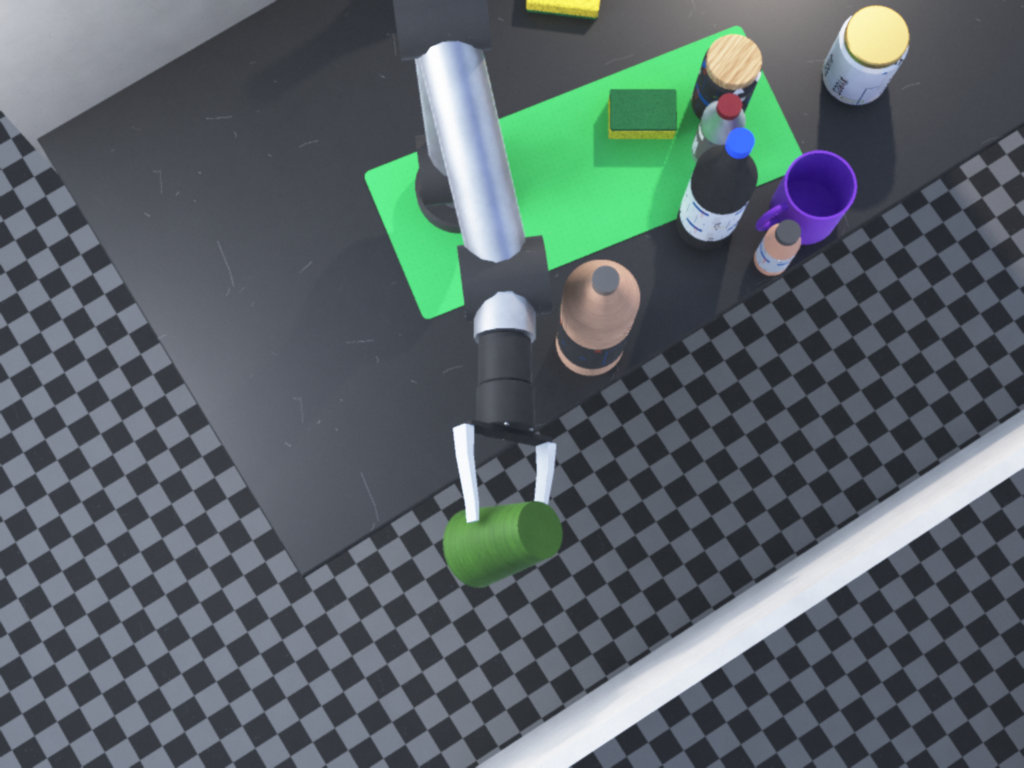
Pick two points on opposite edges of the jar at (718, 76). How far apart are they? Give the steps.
Real span: about 7.2 cm
Endpoints: (699, 70), (754, 88)
Span in the image = sqrt((754 - 699)^2 + (88 - 70)^2) = 58 px
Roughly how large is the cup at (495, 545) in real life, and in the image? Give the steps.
Real span: about 12.7 cm
Endpoints: (444, 552), (561, 537)
Span in the image = sqrt((561 - 444)^2 + (552 - 537)^2) = 118 px
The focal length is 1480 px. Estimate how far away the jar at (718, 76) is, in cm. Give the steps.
Depth = focal length * real span / span in the image = 1480 * 7.2 / 58 = 183.7 cm
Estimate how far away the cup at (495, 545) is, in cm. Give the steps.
Depth = focal length * real span / span in the image = 1480 * 12.7 / 118 = 159.3 cm
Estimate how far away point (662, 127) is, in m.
1.92
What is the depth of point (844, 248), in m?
2.78
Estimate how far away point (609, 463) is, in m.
2.70
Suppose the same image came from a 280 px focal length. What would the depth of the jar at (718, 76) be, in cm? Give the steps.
Depth = focal length * real span / span in the image = 280 * 7.2 / 58 = 34.8 cm
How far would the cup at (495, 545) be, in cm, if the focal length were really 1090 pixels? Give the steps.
Depth = focal length * real span / span in the image = 1090 * 12.7 / 118 = 117.3 cm
